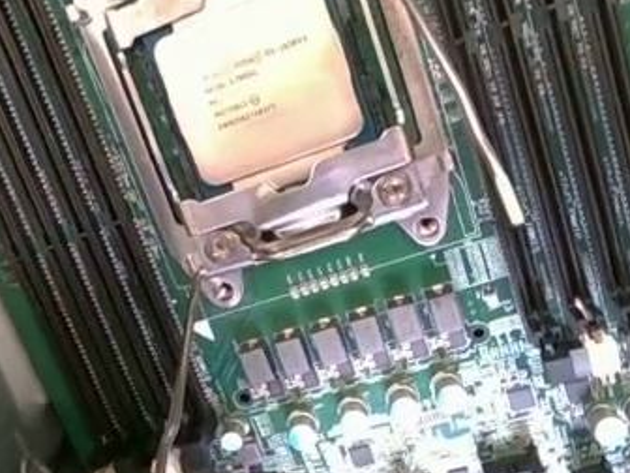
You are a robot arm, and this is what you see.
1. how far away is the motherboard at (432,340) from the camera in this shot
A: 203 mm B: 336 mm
A: 203 mm
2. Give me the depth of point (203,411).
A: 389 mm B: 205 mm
B: 205 mm
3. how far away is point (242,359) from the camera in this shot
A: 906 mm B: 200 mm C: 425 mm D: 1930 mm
B: 200 mm
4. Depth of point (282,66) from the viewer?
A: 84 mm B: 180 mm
B: 180 mm
